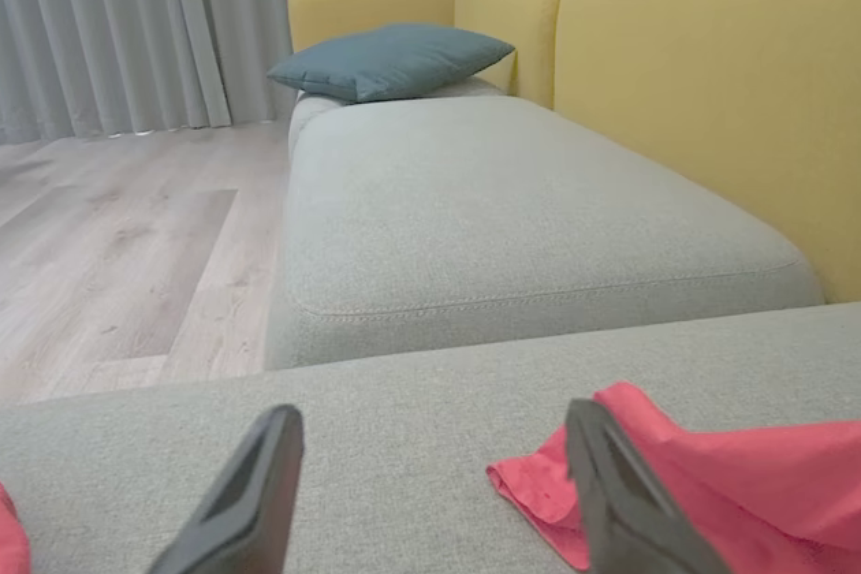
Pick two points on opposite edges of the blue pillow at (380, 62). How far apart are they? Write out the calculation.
Physical size ~ 66.1 cm
Edge pixels: (268, 73), (513, 51)
Size in the image = sqrt((513 - 268)**2 + (73 - 51)**2) = 246 px
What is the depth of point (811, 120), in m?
0.719
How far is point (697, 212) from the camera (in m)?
0.738
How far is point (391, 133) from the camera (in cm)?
118.5
